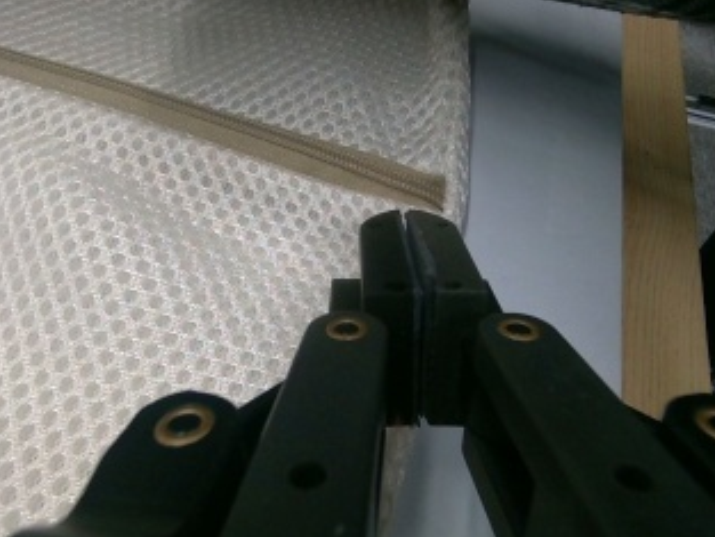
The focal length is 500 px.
Question: Which of these two is further from the camera: pixel x=119, y=428, the zip stops @ x=435, y=188?
Answer: the zip stops @ x=435, y=188

Question: How much extra depth does pixel x=489, y=140 have over pixel x=42, y=275? A rough figure will do.
Answer: about 4 cm

Question: depth of pixel x=515, y=165
A rough figure will do.
Answer: about 14 cm

Question: What distance separates pixel x=99, y=183 from the camera? A rough figure will do.
Answer: about 12 cm

Question: In this picture, how far from the camera is pixel x=489, y=179? A rough figure will do.
Answer: about 13 cm

Question: Can you tell how far pixel x=535, y=314 is from the camera? A rough figure will do.
Answer: about 11 cm

